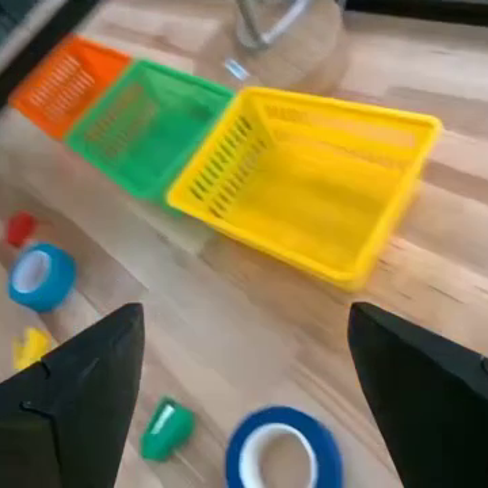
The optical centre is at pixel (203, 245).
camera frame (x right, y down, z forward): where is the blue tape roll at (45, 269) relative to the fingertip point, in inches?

(-6.5, 0.2, 11.7)

